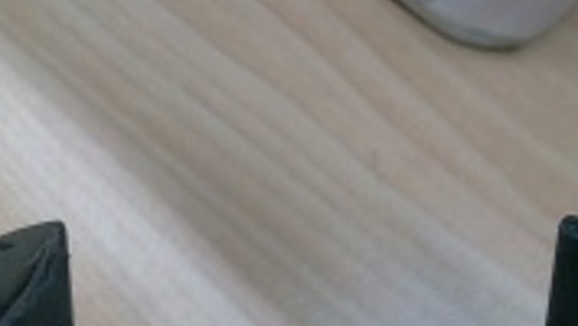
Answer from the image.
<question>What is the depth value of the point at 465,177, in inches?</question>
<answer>6.4</answer>
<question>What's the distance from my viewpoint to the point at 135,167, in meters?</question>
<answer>0.148</answer>
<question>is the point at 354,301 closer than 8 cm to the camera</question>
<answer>no</answer>
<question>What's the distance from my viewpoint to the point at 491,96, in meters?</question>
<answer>0.177</answer>
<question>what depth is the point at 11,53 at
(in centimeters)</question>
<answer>15.5</answer>
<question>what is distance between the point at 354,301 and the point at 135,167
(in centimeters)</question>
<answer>5.3</answer>
